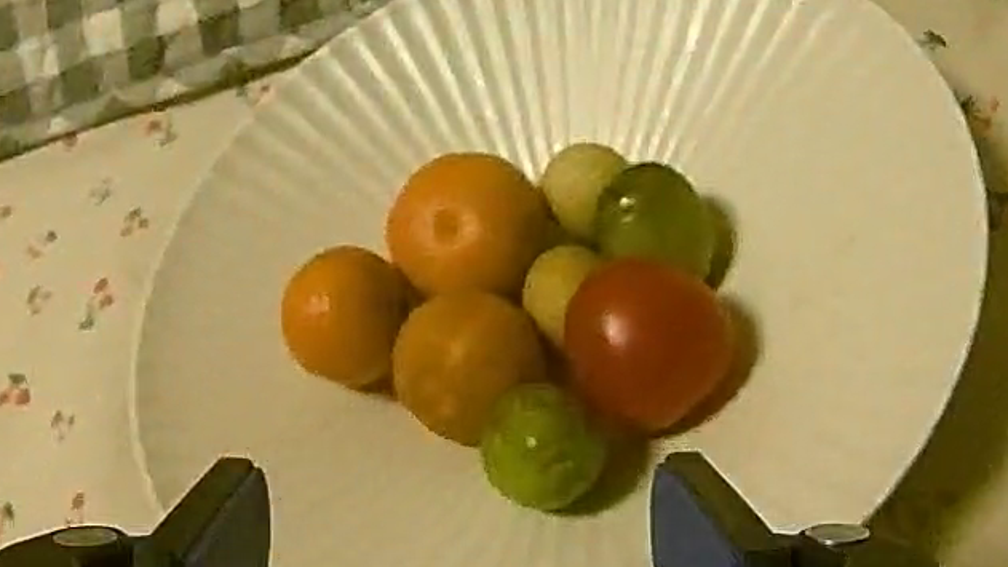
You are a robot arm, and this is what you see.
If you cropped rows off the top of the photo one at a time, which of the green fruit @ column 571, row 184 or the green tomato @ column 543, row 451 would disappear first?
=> The green fruit
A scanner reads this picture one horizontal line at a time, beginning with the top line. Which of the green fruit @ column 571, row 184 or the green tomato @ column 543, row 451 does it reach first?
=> The green fruit
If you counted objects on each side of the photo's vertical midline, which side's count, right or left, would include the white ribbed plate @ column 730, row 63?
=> Right
